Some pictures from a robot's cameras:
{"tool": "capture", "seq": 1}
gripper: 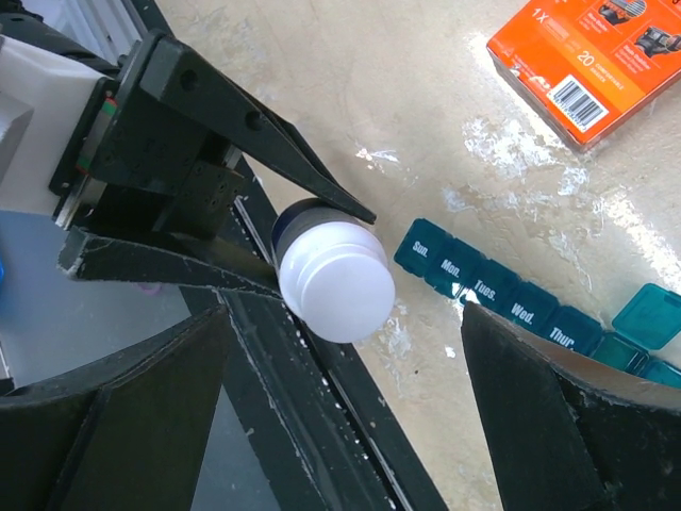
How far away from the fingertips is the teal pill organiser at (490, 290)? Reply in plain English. It's 16.9 centimeters.
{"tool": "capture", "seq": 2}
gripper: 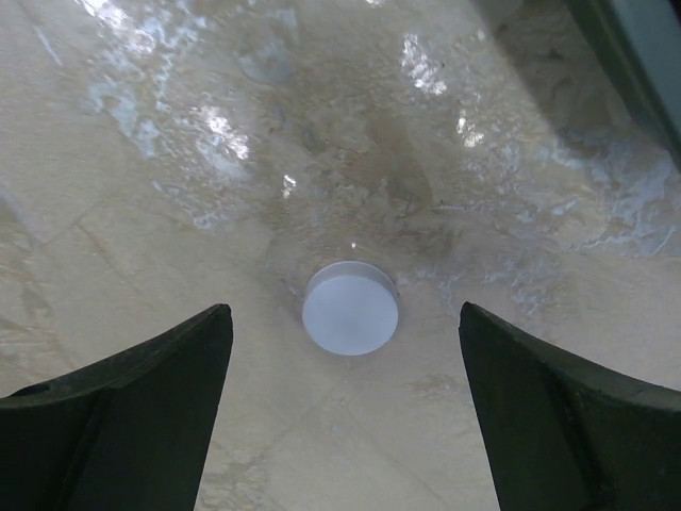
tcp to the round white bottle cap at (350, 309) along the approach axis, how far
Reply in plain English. Approximately 1.2 centimeters.
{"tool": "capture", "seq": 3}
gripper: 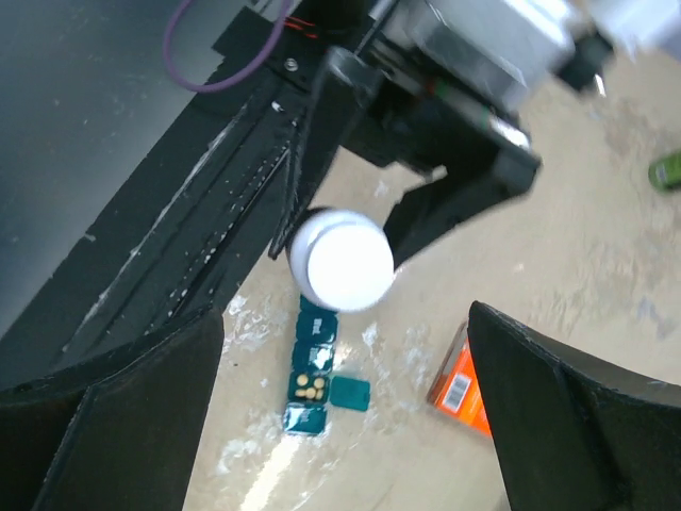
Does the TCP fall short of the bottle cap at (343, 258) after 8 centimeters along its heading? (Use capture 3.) No
